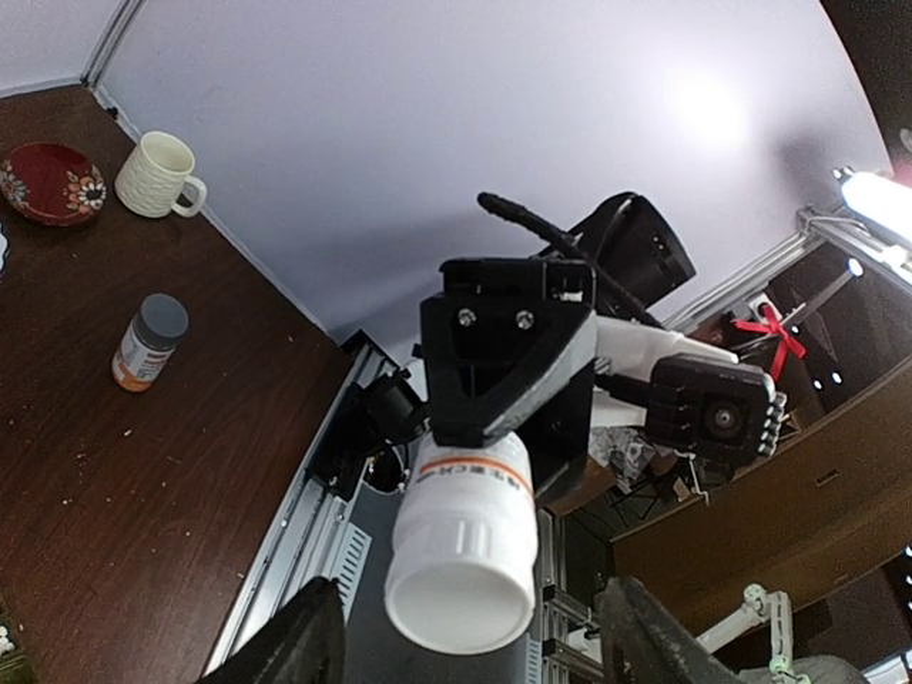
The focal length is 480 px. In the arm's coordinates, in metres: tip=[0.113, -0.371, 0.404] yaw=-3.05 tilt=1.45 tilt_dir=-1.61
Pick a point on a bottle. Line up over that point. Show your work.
Bottle: pixel (157, 328)
Where the gripper would land: (474, 604)
Error right in the picture ~ -0.131 m
Error up in the picture ~ 0.273 m
Picture right, in the arm's axes = (cos(yaw), sin(yaw)) = (cos(-3.05), sin(-3.05)) = (-0.996, -0.091)
Picture up, in the arm's axes = (-sin(yaw), cos(yaw)) = (0.091, -0.996)
Move = error right * picture right + error up * picture up = -0.131 * (-0.996, -0.091) + 0.273 * (0.091, -0.996) = (0.155, -0.260) m
Goal = tip + move = (0.113, -0.371) + (0.155, -0.260) = (0.268, -0.631) m
Length of the move = sqrt(0.155**2 + (-0.260)**2) = 0.303 m
Already lined up (within 0.02 m)? 0.303 >= 0.02, so no
